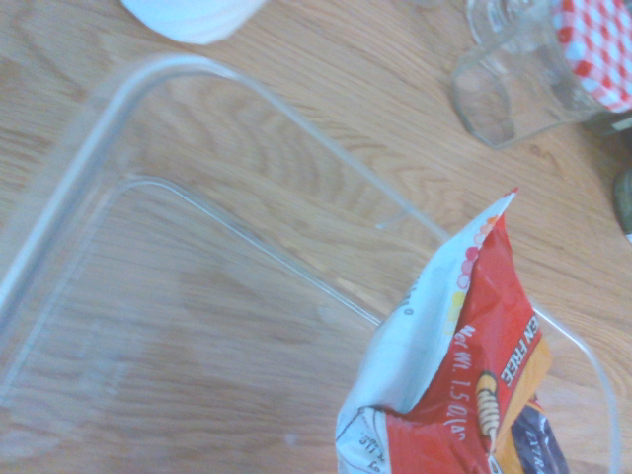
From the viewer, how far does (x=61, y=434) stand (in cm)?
27.9

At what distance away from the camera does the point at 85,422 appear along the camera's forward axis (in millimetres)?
286

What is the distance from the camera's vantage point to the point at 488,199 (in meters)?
0.515

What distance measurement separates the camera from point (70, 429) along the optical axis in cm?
28.1

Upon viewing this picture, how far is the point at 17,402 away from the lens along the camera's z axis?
0.893ft

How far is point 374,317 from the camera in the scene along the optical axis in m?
0.409

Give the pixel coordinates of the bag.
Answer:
[463, 375]
